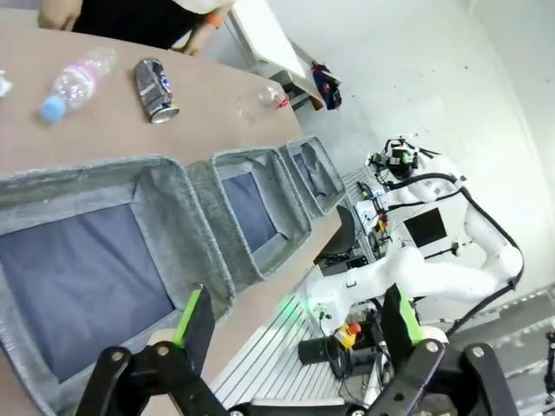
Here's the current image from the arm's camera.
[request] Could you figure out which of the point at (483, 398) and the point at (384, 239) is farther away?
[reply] the point at (384, 239)
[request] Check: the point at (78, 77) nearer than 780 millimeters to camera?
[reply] yes
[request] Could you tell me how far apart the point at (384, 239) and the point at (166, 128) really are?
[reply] 2137 millimeters
